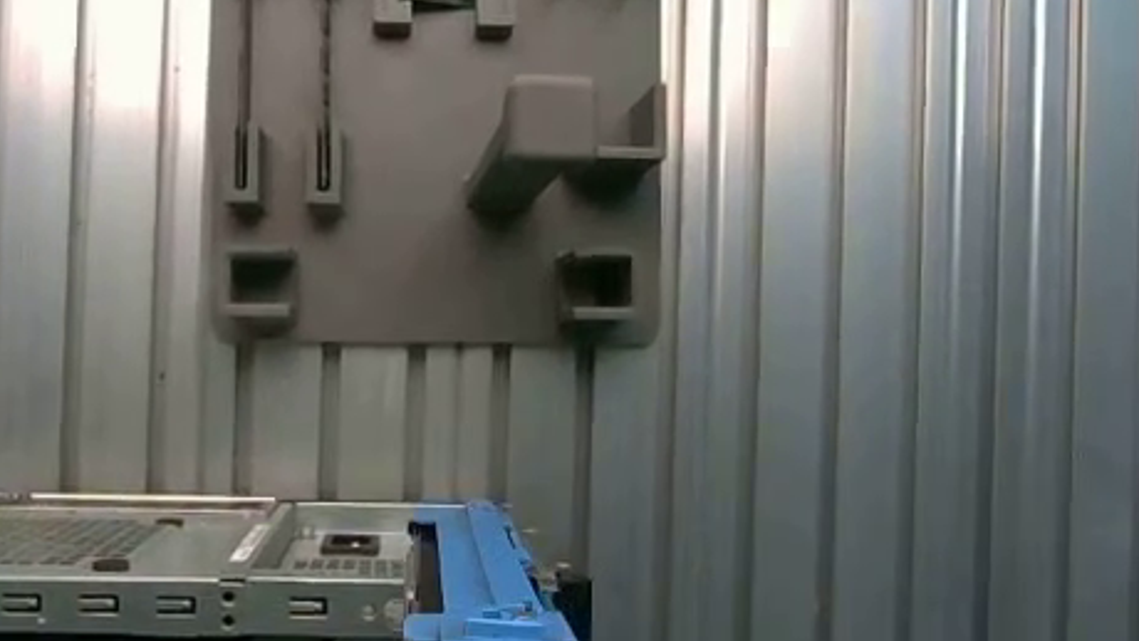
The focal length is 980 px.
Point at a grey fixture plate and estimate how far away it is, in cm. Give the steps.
Position in the image: (380, 258)
Edge pixels: (209, 107), (662, 110)
Apparent size = √((662 - 209)² + (110 - 107)²) = 453 px
True size ≈ 20.5 cm
Distance from the camera = focal length · true size / apparent size = 980 · 20.5 / 453 = 44.3 cm
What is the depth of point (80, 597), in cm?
28.0
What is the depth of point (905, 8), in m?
0.475
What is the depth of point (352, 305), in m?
0.452
